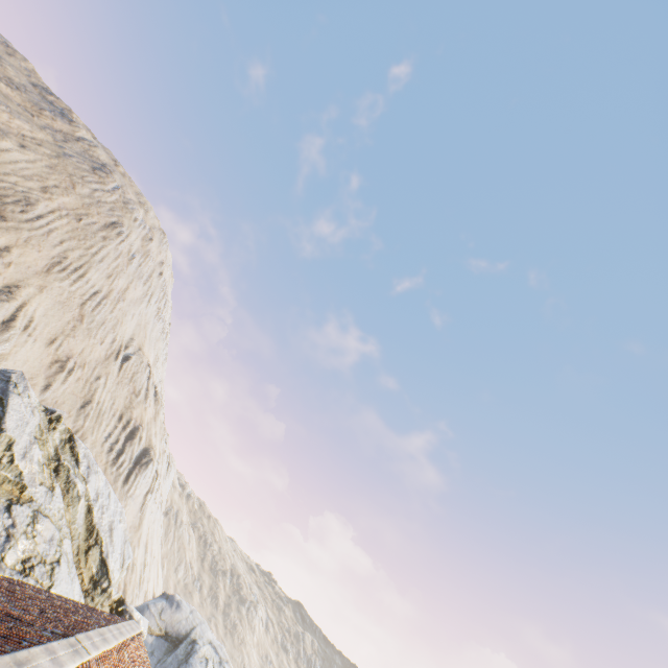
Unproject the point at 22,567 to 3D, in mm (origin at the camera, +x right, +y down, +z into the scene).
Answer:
(-10662, 7983, 11430)

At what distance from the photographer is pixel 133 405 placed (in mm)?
46938

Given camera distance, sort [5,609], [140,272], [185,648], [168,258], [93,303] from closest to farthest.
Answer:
[5,609] < [185,648] < [93,303] < [140,272] < [168,258]

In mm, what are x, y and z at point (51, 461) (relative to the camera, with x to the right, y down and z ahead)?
(-13089, 5928, 15484)

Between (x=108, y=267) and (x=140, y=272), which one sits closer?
(x=108, y=267)

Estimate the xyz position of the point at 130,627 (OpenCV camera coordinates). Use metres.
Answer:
(-6.04, 8.74, 9.94)

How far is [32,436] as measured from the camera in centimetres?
1427

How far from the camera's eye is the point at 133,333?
5553 cm

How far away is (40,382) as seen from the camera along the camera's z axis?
104ft

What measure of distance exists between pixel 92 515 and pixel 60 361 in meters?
25.9

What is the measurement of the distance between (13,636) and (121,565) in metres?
16.4

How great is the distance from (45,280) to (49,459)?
30243 mm

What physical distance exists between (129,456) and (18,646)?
142 feet

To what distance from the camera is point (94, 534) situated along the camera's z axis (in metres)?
16.2

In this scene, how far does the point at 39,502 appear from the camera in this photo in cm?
1335

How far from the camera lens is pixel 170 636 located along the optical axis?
65.2ft

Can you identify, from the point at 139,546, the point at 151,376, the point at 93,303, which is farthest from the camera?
the point at 151,376

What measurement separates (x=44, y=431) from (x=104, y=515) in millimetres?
5324

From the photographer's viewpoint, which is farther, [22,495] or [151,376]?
[151,376]

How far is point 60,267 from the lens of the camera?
39094mm

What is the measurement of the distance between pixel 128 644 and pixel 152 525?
142ft

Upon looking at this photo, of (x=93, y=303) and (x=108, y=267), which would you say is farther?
(x=108, y=267)

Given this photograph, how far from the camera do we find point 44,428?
15742 millimetres
